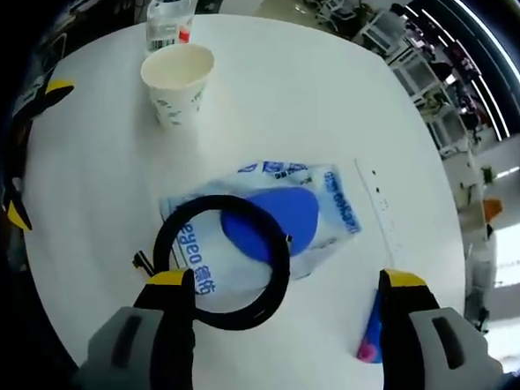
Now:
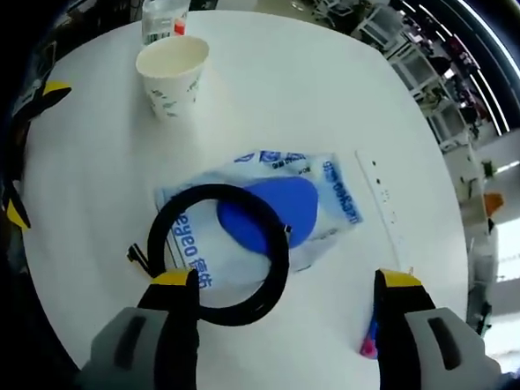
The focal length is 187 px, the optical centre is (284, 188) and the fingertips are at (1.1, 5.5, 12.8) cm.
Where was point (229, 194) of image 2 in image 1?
[233, 205]
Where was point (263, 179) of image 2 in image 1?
[265, 190]
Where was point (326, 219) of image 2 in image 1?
[326, 228]
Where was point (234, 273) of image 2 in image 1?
[237, 281]
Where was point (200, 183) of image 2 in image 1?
[205, 193]
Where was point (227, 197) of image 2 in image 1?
[231, 207]
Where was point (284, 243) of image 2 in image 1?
[285, 252]
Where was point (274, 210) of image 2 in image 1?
[276, 220]
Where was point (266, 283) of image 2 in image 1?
[268, 290]
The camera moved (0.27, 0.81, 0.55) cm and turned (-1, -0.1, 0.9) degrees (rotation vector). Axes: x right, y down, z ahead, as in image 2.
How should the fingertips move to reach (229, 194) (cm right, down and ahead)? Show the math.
In image 1: (233, 205)
Lens distortion: small
With the camera's turn undone = (233, 205) rotated by (1, 0.1, -0.9) degrees = (234, 203)
Shift in y = 203 - 194 = 9 px, too small to triangulate
Depth by eye ≈ 16.0 cm
Right of the camera ≈ -4.9 cm
Down from the camera ≈ 0.5 cm
Offset = (right, down, depth) - fingertips = (-4.9, 0.5, 16.0) - (1.1, 5.5, 12.8) = (-6.0, -5.0, 3.2) cm
Between the fingers? no
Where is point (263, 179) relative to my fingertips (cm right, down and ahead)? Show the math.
In image 1: (265, 190)
Lens distortion: small
With the camera's turn undone = (265, 190) rotated by (1, 0.1, -0.9) degrees = (265, 187)
Shift in y = 187 - 179 = 8 px, too small to triangulate
Depth by eye ≈ 19.9 cm
Right of the camera = (x - centre x) · depth / focal length = (263 - 284) · 19.9 / 187 = -2.2 cm
Down from the camera = (y - centre y) · depth / focal length = (179 - 188) · 19.9 / 187 = -1.0 cm
Offset = (right, down, depth) - fingertips = (-2.2, -1.0, 19.9) - (1.1, 5.5, 12.8) = (-3.3, -6.5, 7.1) cm
Between the fingers? no
